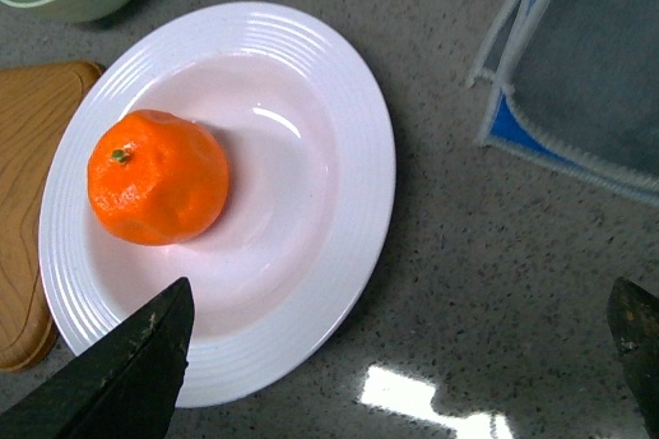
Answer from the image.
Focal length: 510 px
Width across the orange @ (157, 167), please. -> around 7.2 centimeters
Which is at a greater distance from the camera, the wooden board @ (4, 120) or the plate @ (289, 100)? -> the wooden board
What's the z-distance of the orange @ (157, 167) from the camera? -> around 25.0 centimeters
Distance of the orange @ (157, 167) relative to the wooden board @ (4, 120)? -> around 20.8 centimeters
